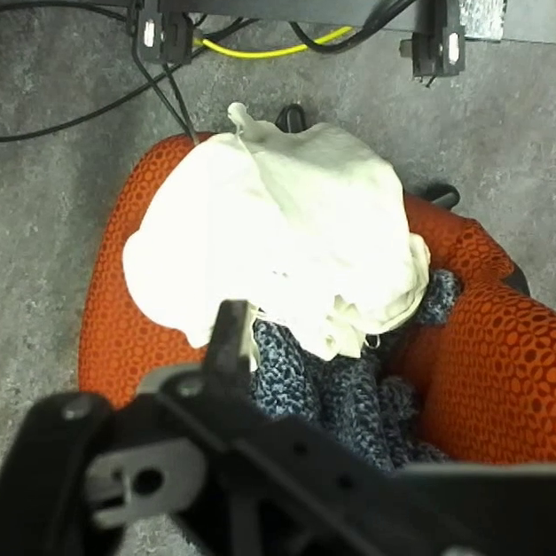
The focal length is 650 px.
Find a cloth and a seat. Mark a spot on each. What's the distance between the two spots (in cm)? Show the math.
Cloth: pixel (271, 231), depth: about 75.1 cm
Seat: pixel (500, 366), depth: about 57.1 cm
Difference across the image: about 24.0 cm
Depth difference = 75.1 - 57.1 = 18.0 cm
Distance = sqrt(difference across the image^2 + depth difference^2) = sqrt(24.0^2 + 18.0^2) = 30.0 cm
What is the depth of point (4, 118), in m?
1.33
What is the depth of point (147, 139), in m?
1.34
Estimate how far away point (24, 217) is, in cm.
139.1
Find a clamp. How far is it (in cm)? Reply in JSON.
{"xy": [165, 29], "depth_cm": 51.8}
